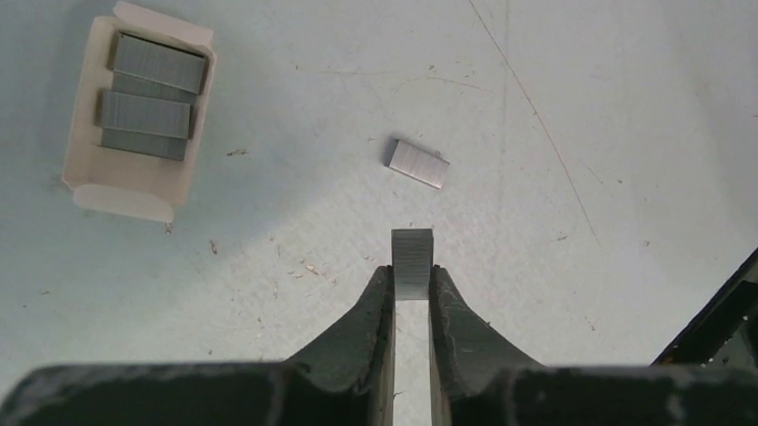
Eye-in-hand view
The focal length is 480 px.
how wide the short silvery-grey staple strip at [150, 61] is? 12 mm
